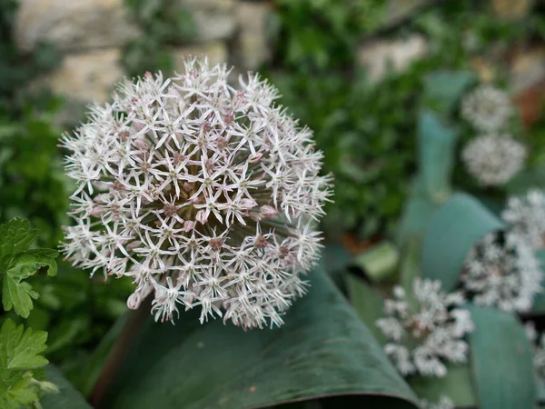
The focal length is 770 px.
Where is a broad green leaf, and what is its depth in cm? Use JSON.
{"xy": [454, 237], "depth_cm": 55.0}
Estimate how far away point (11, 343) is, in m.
0.388
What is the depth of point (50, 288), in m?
0.501
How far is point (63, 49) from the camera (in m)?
0.657
